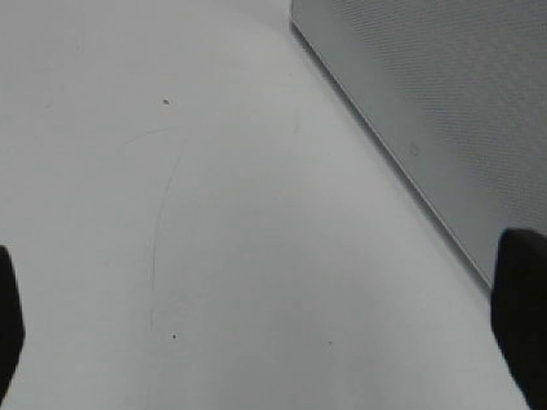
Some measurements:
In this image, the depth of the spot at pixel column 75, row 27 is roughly 52.4 cm.
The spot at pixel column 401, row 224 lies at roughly 44.5 cm from the camera.
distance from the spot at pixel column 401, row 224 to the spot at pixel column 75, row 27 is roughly 31.3 cm
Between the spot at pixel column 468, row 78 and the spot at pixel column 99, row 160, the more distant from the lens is the spot at pixel column 99, row 160.
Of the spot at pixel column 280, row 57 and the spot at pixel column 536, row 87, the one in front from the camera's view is the spot at pixel column 536, row 87.
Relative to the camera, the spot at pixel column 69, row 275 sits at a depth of 39.3 cm.
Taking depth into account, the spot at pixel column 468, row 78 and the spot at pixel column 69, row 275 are 26.6 cm apart.
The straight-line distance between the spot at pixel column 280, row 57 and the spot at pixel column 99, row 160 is 18.1 cm.
